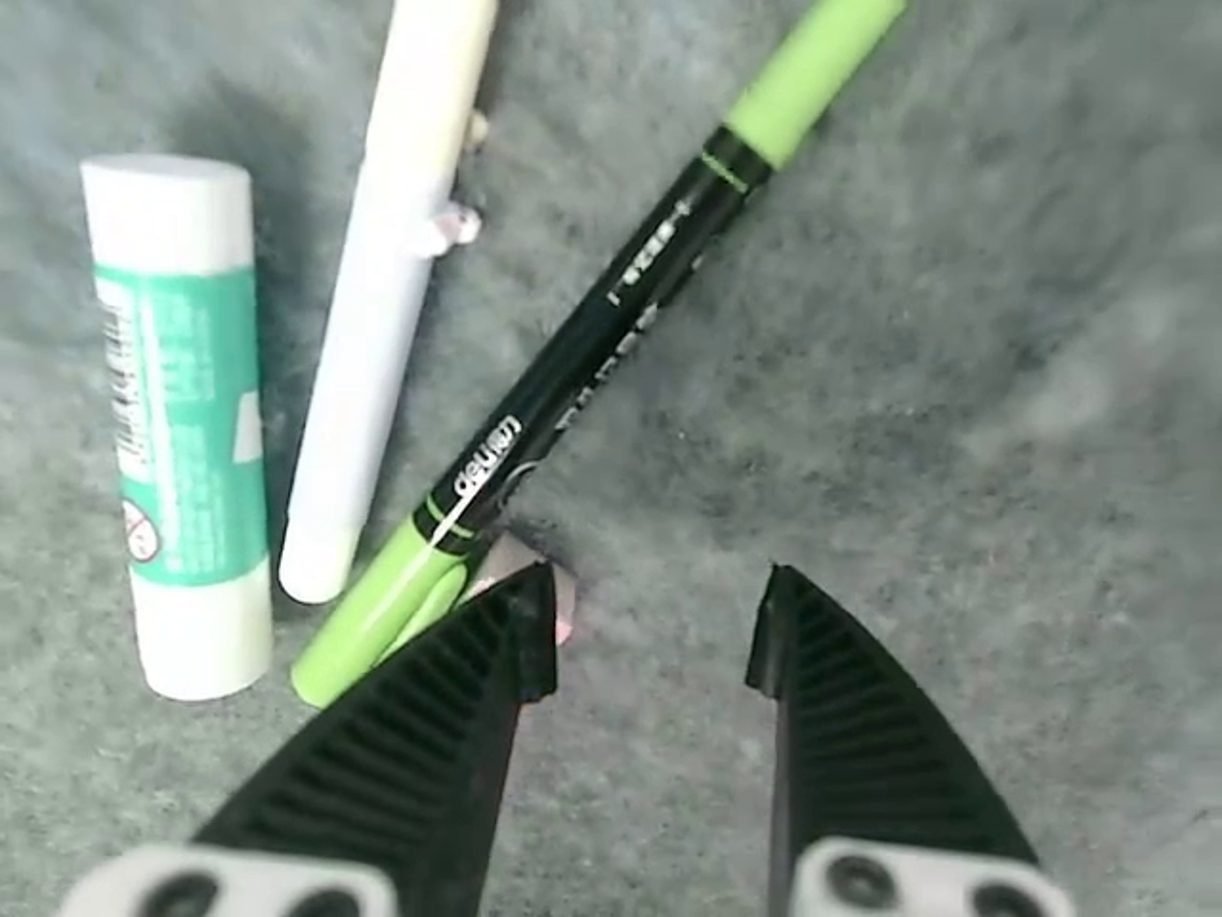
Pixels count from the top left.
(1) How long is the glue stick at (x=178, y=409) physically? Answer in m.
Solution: 0.086 m.
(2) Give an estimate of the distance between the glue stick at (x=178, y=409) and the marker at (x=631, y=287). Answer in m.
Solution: 0.068 m.
